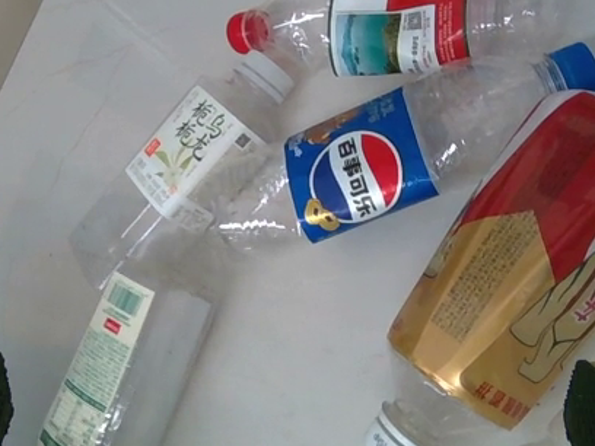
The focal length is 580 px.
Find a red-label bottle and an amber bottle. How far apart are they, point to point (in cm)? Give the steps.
Red-label bottle: pixel (414, 13), depth ≈ 33.3 cm
Amber bottle: pixel (546, 268), depth ≈ 22.2 cm
Offset in the image plane ≈ 13.4 cm
Depth offset = 33.3 - 22.2 = 11.1 cm
Distance = sqrt(offset in the image plane^2 + depth offset^2) = sqrt(13.4^2 + 11.1^2) = 17.4 cm
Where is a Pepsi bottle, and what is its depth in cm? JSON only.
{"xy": [371, 174], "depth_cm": 30.5}
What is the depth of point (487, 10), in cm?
30.5
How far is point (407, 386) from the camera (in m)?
0.297
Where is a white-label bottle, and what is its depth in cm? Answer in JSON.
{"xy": [188, 152], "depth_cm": 38.1}
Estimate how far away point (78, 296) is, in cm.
45.9
